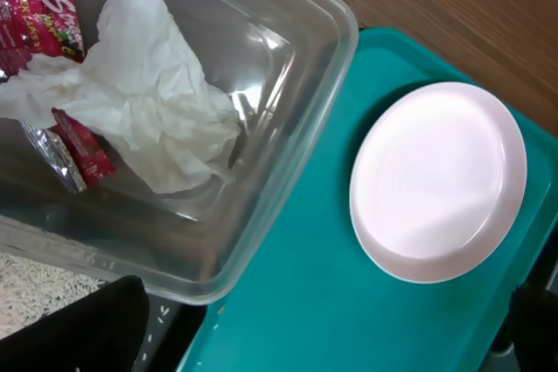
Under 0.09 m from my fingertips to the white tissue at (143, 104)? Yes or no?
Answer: no
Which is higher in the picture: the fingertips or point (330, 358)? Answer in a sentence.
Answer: In the picture, the fingertips appear higher than point (330, 358).
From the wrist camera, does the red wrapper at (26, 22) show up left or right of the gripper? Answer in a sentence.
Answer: To reach the red wrapper at (26, 22), the hand has to go left.
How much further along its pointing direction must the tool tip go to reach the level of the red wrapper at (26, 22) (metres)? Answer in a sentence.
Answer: The approach depth from the fingertips to the red wrapper at (26, 22) is about 0.166 m.
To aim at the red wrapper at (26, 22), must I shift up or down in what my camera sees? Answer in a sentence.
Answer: In the wrist camera frame, the gripper points at the red wrapper at (26, 22) by going up.
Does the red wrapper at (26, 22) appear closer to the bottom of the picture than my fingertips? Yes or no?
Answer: No.
